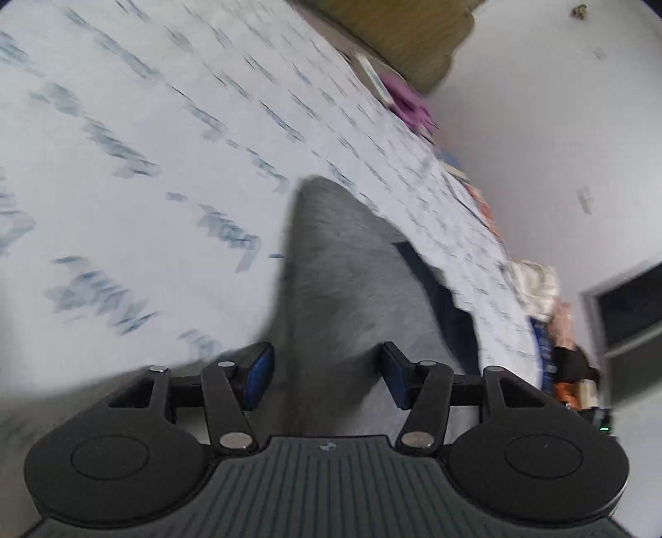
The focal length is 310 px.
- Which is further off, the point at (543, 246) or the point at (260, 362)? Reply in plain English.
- That's the point at (543, 246).
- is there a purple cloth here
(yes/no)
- yes
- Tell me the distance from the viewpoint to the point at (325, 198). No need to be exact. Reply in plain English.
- The camera is 20 centimeters from the point at (325, 198).
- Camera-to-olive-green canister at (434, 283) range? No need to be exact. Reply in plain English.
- This image doesn't seem to have an olive-green canister in it.
